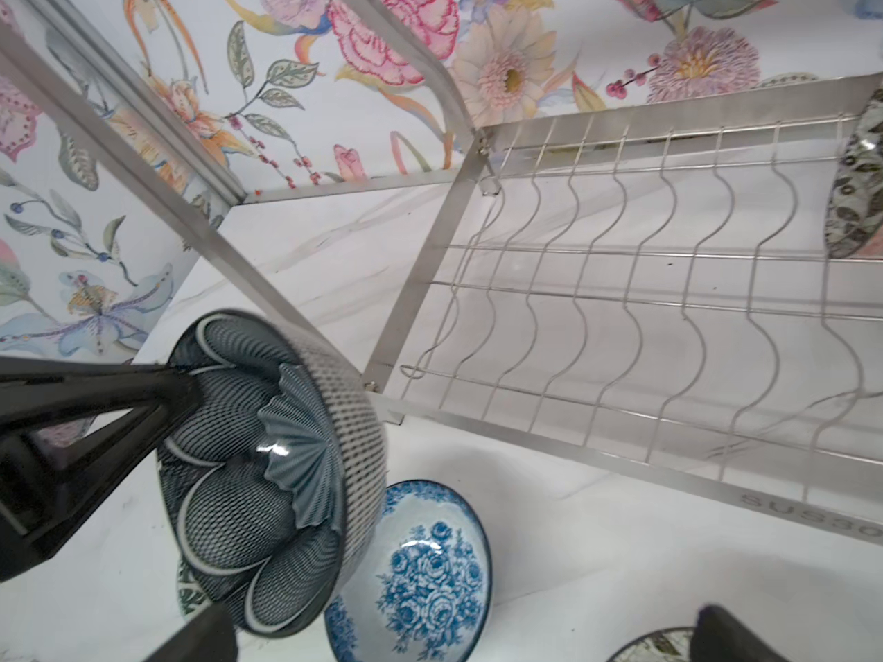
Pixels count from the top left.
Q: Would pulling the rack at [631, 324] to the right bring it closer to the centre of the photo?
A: no
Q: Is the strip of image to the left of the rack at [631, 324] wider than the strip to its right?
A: yes
